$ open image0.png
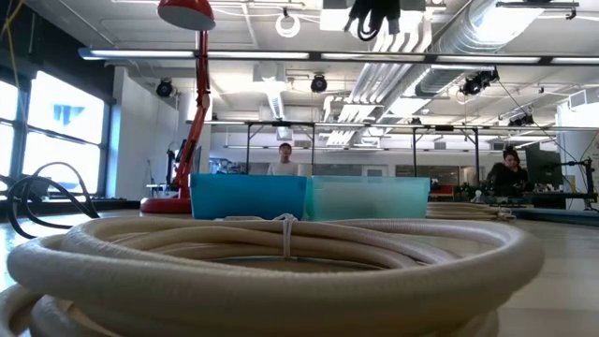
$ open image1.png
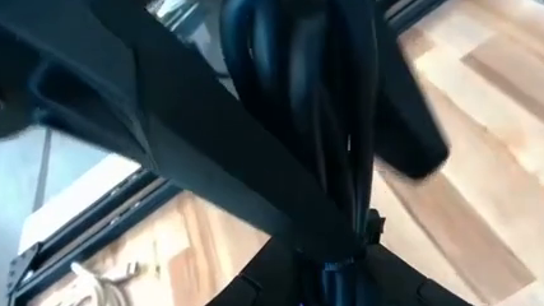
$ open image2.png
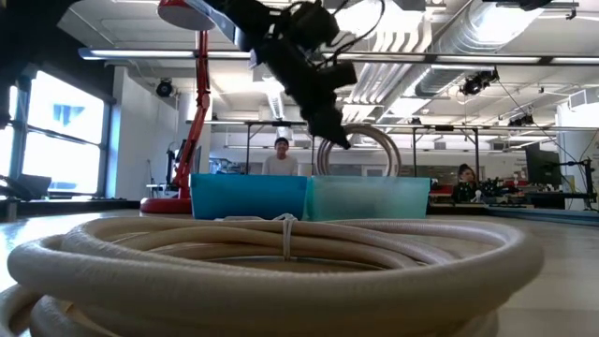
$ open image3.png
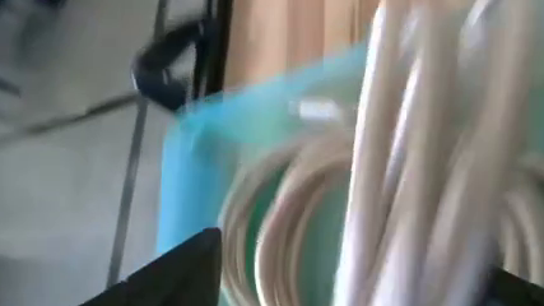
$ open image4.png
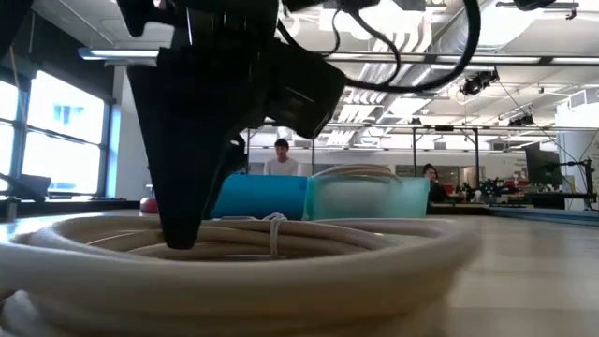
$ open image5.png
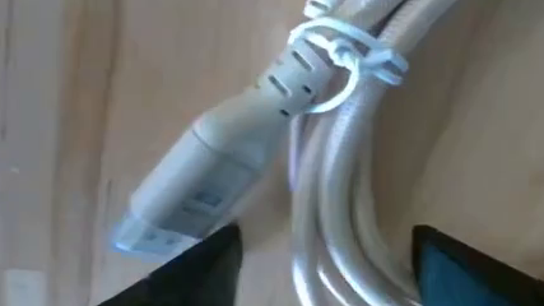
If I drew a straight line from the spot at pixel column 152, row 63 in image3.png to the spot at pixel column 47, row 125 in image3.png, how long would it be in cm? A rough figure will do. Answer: 250 cm
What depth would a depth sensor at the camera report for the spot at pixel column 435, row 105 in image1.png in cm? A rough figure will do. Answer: 40 cm
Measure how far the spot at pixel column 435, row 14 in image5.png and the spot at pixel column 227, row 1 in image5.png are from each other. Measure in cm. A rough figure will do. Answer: 4 cm
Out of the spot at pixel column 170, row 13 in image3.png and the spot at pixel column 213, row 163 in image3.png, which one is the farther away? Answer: the spot at pixel column 170, row 13 in image3.png
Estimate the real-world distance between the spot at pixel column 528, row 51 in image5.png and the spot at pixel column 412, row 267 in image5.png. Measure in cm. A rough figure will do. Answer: 6 cm
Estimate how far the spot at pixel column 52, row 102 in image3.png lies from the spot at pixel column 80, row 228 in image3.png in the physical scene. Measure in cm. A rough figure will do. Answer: 100 cm
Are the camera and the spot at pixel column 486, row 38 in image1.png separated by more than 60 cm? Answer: nope
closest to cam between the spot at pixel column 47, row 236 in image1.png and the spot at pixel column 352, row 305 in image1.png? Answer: the spot at pixel column 352, row 305 in image1.png
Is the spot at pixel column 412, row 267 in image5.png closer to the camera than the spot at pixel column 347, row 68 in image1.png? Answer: nope
